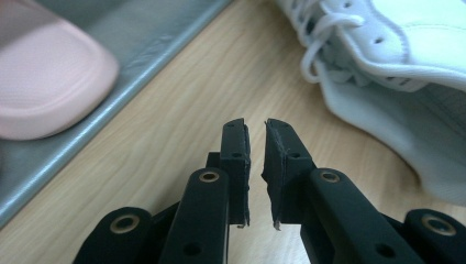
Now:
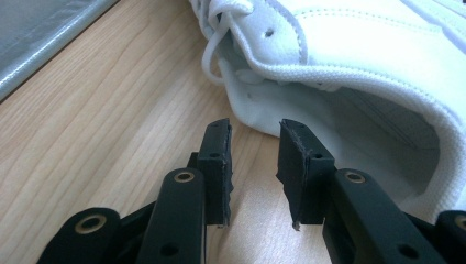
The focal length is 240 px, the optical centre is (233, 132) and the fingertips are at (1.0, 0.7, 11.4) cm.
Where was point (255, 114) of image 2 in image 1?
[343, 107]
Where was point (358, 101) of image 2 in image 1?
[430, 104]
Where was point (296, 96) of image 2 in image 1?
[373, 96]
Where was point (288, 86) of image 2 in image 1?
[366, 87]
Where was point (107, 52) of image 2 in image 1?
[215, 52]
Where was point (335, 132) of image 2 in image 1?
[407, 128]
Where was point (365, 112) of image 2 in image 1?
[435, 114]
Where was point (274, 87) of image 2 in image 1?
[354, 87]
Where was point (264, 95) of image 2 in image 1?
[348, 92]
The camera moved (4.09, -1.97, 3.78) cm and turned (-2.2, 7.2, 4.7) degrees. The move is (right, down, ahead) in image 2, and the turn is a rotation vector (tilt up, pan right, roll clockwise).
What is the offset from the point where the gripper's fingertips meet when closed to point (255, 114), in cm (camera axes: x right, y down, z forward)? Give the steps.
In image 1: (343, 107)
Lens distortion: small
Without the rotation = (343, 107) rotated by (2.2, -7.2, -4.7) degrees = (306, 92)
Shift in x = 306 − 255 = 51 px
Pixels from centre = 306 − 233 = 73 px
Depth = (focal length × move right − pixels from centre × move ahead) ÷ shift = (240 × 4.09 − 73 × 3.78) ÷ 51 = (981.6 − 275.94) ÷ 51 = 705.66 ÷ 51 = 13.8 cm
Right of the camera = (x − centre x) × depth ÷ focal length = (255 − 233) × 13.8 ÷ 240 = 1.3 cm
Down from the camera = (y − centre y) × depth ÷ focal length = (114 − 132) × 13.8 ÷ 240 = -1.0 cm
Offset = (right, down, depth) − fingertips = (1.3, -1.0, 13.8) − (1.0, 0.7, 11.4) = (0.3, -1.7, 2.4) cm
Would the fingertips close on that exact spot? no
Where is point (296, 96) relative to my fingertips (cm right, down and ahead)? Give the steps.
In image 1: (373, 96)
Lens distortion: small
Without the rotation = (373, 96) rotated by (2.2, -7.2, -4.7) degrees = (332, 79)
Shift in x = 332 − 296 = 36 px
Pixels from centre = 332 − 233 = 99 px
Depth = (focal length × move right − pixels from centre × move ahead) ÷ shift = (240 × 4.09 − 99 × 3.78) ÷ 36 = (981.6 − 374.22) ÷ 36 = 607.38 ÷ 36 = 16.9 cm
Right of the camera = (x − centre x) × depth ÷ focal length = (296 − 233) × 16.9 ÷ 240 = 4.4 cm
Down from the camera = (y − centre y) × depth ÷ focal length = (96 − 132) × 16.9 ÷ 240 = -2.5 cm
Offset = (right, down, depth) − fingertips = (4.4, -2.5, 16.9) − (1.0, 0.7, 11.4) = (3.4, -3.2, 5.5) cm
Would the fingertips close on that exact spot? no
